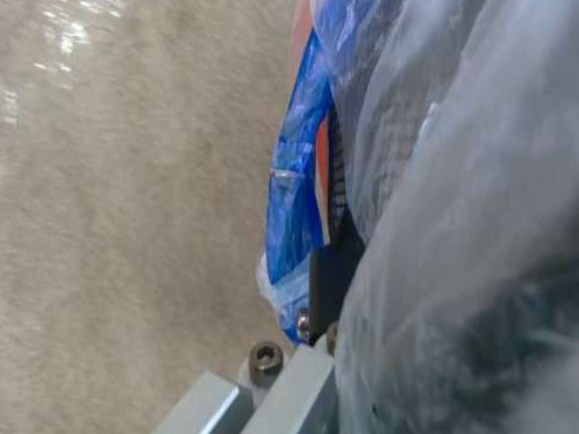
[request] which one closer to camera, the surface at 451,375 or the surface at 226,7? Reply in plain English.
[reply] Weighing the surface at 451,375 against the surface at 226,7 for camera distance, the nearer is the surface at 451,375.
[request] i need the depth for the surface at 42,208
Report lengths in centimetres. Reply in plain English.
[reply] Relative to the camera, the surface at 42,208 sits at a depth of 31.0 centimeters.
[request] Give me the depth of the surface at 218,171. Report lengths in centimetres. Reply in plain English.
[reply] Looking through the camera, the surface at 218,171 is about 33.6 centimeters away.
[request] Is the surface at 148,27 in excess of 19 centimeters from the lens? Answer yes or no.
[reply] yes
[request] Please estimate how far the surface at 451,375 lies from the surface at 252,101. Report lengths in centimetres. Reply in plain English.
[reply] Between the surface at 451,375 and the surface at 252,101, the distance is 30.2 centimeters.
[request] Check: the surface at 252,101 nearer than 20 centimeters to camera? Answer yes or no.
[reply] no
